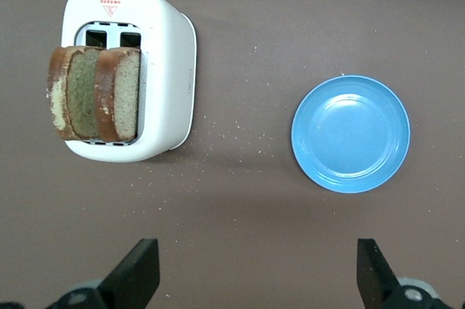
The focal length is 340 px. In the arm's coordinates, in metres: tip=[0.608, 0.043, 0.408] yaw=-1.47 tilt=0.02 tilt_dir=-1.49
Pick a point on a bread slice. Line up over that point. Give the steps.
Bread slice: at (116, 82)
Where the gripper would land: (270, 134)
Error right in the image ≈ -0.152 m
Error up in the image ≈ 0.087 m
Image right, in the arm's axes = (cos(yaw), sin(yaw)) = (cos(-1.47), sin(-1.47)) = (0.101, -0.995)
Image up, in the arm's axes = (-sin(yaw), cos(yaw)) = (0.995, 0.101)
Move = error right * image right + error up * image up = -0.152 * (0.101, -0.995) + 0.087 * (0.995, 0.101) = (0.071, 0.160) m
Goal = tip + move = (0.608, 0.043) + (0.071, 0.160) = (0.679, 0.203) m
Distance to move = sqrt(0.071^2 + 0.160^2) = 0.175 m
Lined up to begin with (within 0.02 m)? 0.175 >= 0.02, so no
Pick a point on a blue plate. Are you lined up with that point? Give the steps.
Blue plate: at (351, 128)
Where the gripper would land: (270, 134)
Error right in the image ≈ 0.138 m
Error up in the image ≈ 0.006 m
Image right, in the arm's axes = (cos(yaw), sin(yaw)) = (cos(-1.47), sin(-1.47)) = (0.101, -0.995)
Image up, in the arm's axes = (-sin(yaw), cos(yaw)) = (0.995, 0.101)
Move = error right * image right + error up * image up = 0.138 * (0.101, -0.995) + 0.006 * (0.995, 0.101) = (0.020, -0.137) m
Goal = tip + move = (0.608, 0.043) + (0.020, -0.137) = (0.628, -0.094) m
Distance to move = sqrt(0.020^2 + (-0.137)^2) = 0.138 m
Lined up (within 0.02 m)? 0.138 >= 0.02, so no
